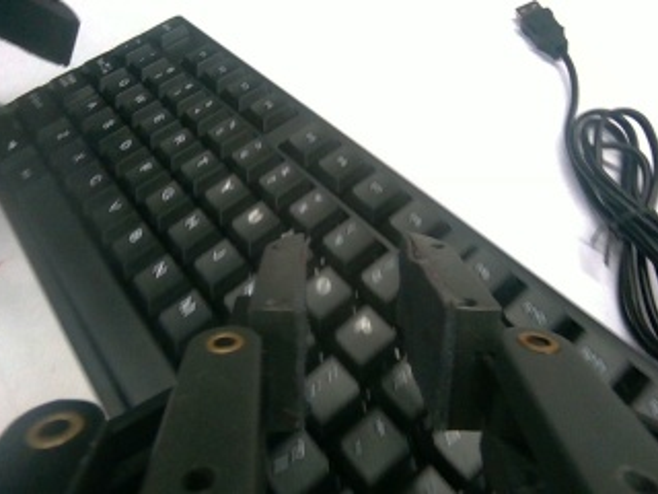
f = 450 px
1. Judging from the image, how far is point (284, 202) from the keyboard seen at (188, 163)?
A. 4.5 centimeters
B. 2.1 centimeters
A
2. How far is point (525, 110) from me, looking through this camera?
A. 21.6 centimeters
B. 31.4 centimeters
A
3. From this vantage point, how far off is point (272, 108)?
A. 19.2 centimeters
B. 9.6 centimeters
A
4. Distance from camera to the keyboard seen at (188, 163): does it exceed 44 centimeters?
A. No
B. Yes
A
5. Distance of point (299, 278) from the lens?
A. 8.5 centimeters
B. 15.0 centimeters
A
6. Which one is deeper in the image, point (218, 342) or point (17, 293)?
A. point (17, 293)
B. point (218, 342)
A
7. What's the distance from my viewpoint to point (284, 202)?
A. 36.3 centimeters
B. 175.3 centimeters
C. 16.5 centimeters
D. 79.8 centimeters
C
